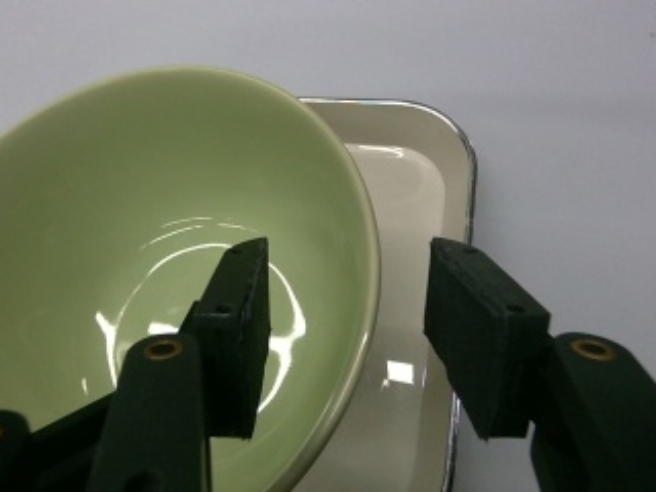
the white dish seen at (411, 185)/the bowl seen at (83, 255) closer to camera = the bowl
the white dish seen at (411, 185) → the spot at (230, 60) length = 116 mm
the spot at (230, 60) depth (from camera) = 217 mm
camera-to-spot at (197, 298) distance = 142 mm
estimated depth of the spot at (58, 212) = 133 mm
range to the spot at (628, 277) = 143 mm
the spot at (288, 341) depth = 139 mm
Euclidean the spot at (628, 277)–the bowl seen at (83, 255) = 175 mm
